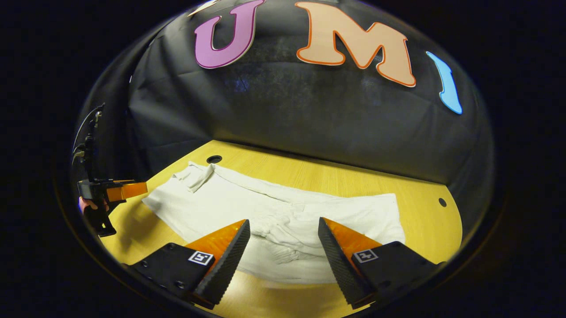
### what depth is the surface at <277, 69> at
32.4 centimeters

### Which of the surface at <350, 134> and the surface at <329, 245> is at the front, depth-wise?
The surface at <329, 245>

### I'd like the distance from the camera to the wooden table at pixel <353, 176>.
43.0 centimeters

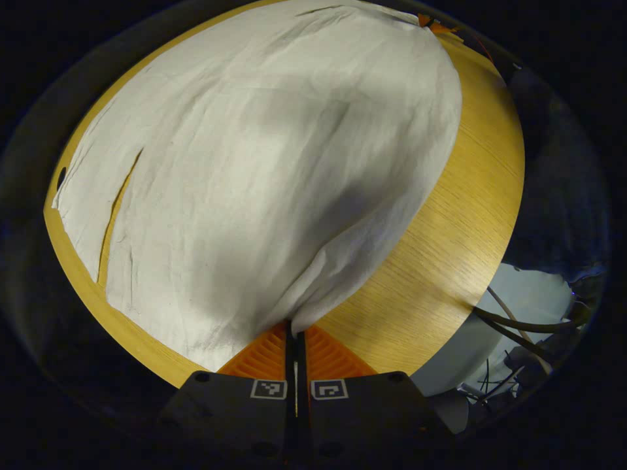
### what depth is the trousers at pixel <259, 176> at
13.8 centimeters

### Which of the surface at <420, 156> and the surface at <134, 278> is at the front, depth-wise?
The surface at <420, 156>

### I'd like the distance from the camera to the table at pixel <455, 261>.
12.7 centimeters

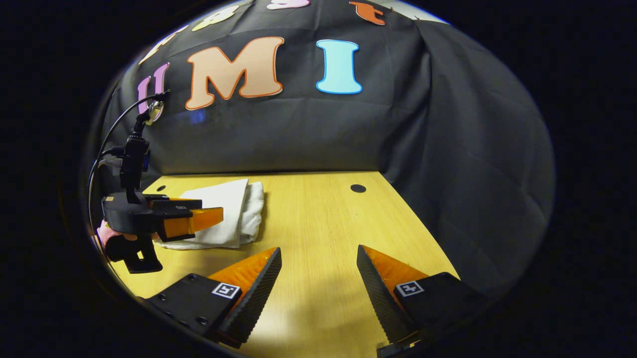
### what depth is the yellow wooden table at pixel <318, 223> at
39.6 centimeters

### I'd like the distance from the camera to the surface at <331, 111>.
50.1 centimeters

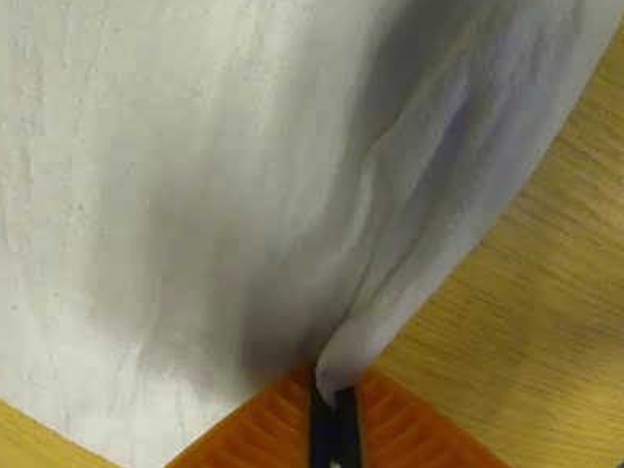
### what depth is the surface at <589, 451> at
14.5 centimeters

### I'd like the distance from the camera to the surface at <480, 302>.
13.5 centimeters

